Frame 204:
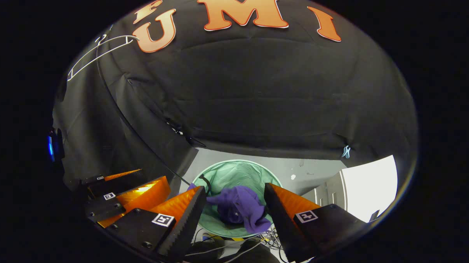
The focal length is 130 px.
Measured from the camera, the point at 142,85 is sixty-four centimetres away.
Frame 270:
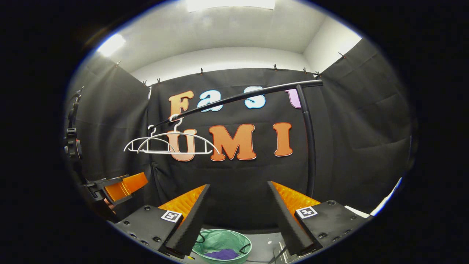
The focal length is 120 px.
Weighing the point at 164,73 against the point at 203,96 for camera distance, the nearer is the point at 203,96.
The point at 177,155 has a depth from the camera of one hundred one centimetres.
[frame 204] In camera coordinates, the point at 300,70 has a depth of forty-nine centimetres.
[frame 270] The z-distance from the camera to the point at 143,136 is ninety-three centimetres.
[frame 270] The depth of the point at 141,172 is eighty-two centimetres.
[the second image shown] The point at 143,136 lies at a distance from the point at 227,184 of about one hundred centimetres.
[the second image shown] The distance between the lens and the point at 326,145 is ninety-two centimetres.
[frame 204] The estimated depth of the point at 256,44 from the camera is forty-two centimetres.
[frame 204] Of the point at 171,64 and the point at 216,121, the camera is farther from the point at 216,121.
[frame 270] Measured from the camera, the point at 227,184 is ninety-four centimetres away.
